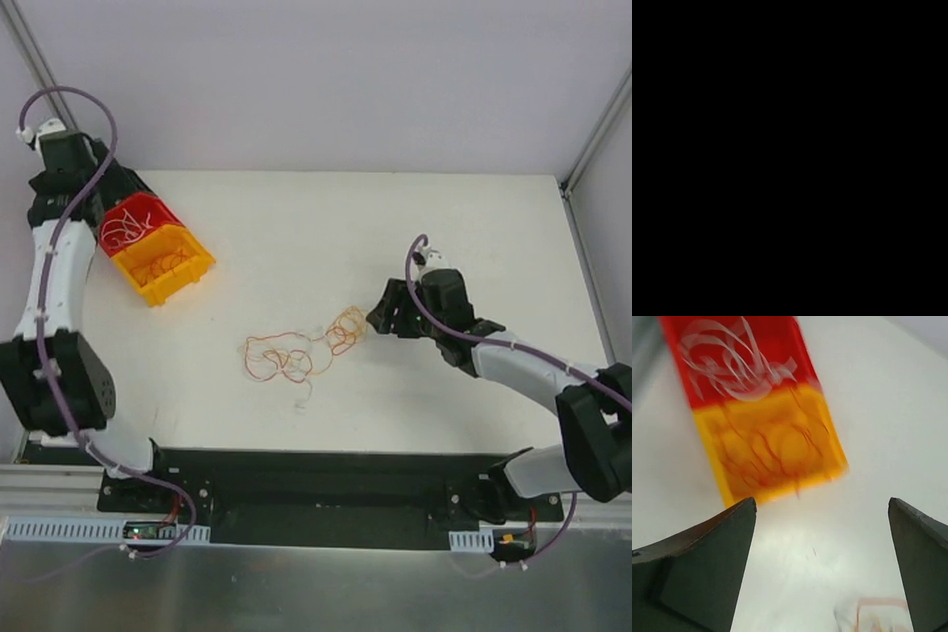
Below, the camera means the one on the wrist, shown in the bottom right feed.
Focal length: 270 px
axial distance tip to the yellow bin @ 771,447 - 18.5 cm
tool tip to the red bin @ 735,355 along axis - 26.4 cm
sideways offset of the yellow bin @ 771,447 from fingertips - left by 7.3 cm
